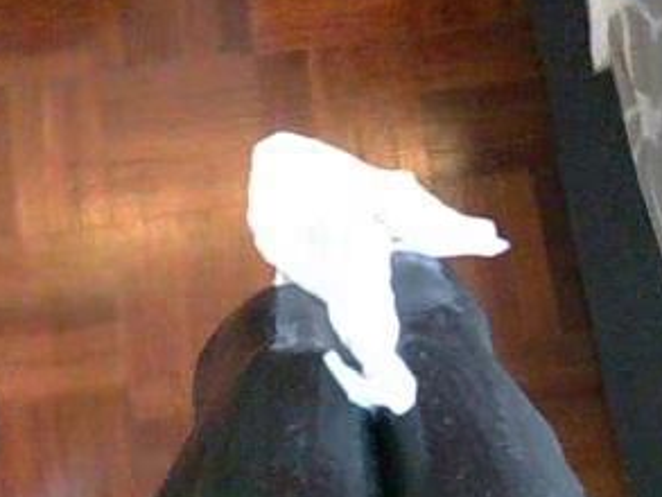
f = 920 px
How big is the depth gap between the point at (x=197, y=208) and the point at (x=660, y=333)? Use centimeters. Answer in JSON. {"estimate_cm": 21.8}
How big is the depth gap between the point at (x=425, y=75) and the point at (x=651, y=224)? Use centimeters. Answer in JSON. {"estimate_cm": 25.5}
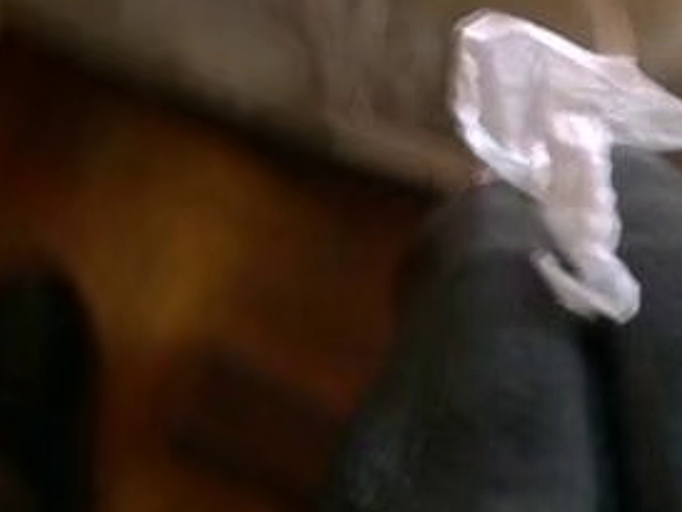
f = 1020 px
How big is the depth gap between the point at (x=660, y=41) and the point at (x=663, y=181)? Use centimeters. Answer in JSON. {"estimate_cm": 19.1}
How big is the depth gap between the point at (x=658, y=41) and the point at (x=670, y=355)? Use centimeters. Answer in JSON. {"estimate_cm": 20.7}
